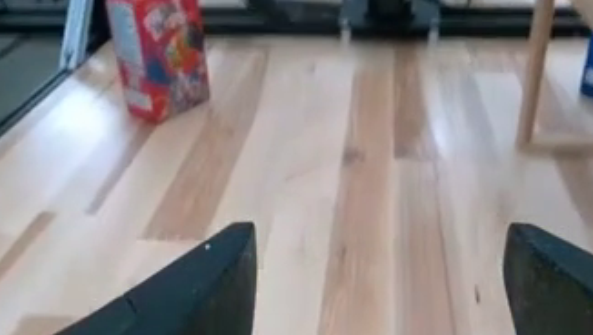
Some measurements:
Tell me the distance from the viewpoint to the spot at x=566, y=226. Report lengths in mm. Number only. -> 418
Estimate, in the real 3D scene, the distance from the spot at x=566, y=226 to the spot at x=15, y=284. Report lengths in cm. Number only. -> 38.1
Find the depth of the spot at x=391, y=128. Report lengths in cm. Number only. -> 55.8
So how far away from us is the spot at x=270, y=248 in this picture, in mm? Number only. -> 420
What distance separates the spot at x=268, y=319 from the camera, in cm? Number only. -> 36.4
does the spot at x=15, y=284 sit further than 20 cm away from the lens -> yes
